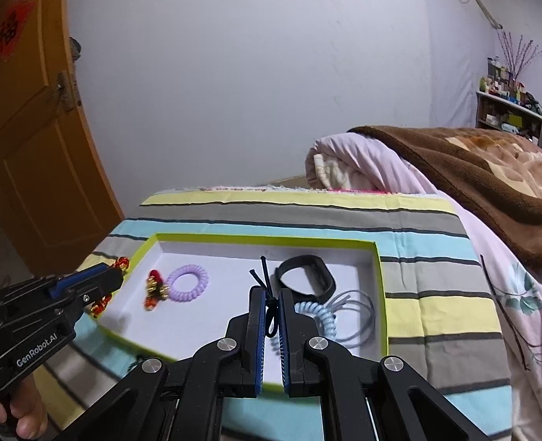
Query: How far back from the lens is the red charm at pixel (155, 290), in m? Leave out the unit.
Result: 0.236
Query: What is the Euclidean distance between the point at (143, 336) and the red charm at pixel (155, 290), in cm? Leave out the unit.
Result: 5.3
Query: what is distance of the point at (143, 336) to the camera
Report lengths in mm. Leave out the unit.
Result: 204
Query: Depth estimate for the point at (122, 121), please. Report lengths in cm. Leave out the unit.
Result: 104.0
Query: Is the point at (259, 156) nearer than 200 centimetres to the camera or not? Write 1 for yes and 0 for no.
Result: 1
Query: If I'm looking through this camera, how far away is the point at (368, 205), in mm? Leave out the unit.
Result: 343
